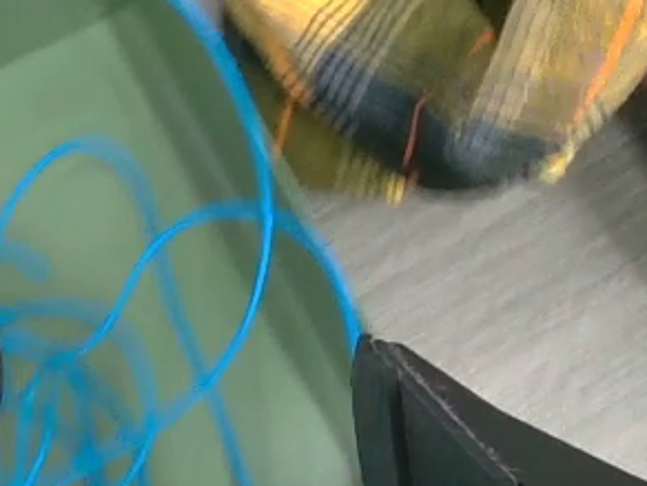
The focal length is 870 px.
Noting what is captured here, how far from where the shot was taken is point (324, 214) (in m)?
0.296

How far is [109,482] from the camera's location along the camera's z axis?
0.858 feet

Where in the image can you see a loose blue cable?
[40,331]

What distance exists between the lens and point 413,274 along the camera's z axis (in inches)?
11.68

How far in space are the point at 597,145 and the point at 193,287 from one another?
150 mm

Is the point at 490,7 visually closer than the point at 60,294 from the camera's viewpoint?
Yes

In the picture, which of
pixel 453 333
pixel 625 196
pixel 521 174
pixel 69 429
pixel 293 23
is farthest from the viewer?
pixel 625 196

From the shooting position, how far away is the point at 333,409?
279mm

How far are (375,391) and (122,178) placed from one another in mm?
163

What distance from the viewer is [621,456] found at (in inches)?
11.74

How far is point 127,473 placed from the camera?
26.3 centimetres

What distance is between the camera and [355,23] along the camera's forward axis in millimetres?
229

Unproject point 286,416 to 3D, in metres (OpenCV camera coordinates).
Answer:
(-0.012, 0.055, 0.278)

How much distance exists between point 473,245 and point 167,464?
12.5 centimetres

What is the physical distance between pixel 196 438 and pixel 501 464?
0.190 m

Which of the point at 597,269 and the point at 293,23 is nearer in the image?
the point at 293,23

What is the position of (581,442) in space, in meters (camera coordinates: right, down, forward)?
(0.083, 0.065, 0.296)

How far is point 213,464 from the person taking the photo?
10.63 inches
